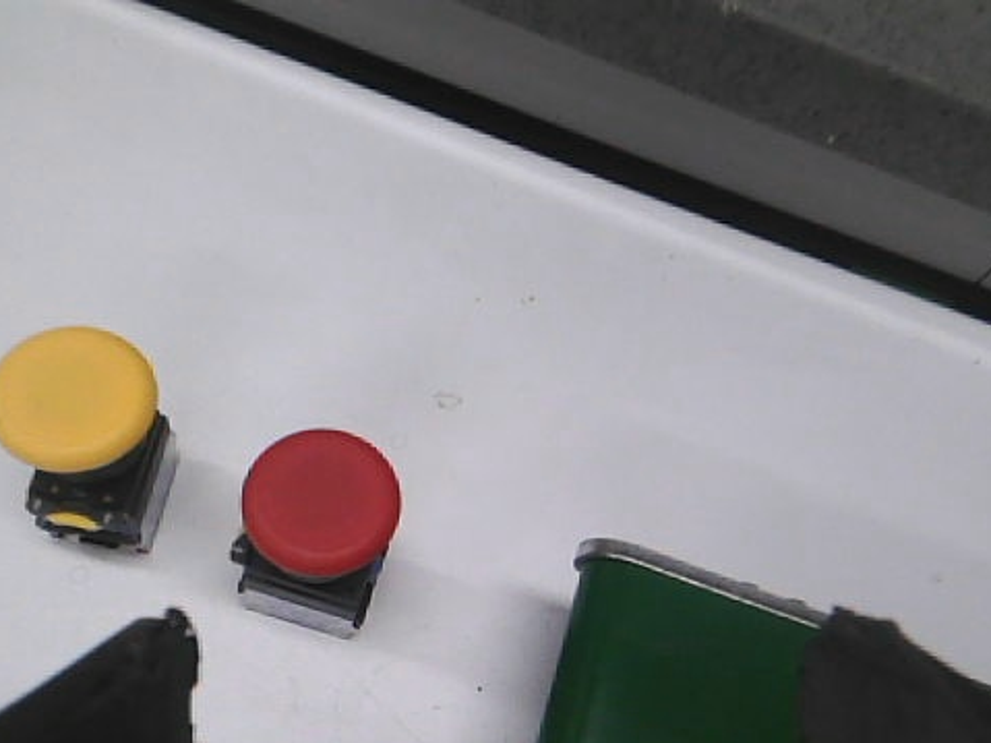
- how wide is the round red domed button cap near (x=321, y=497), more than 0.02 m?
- yes
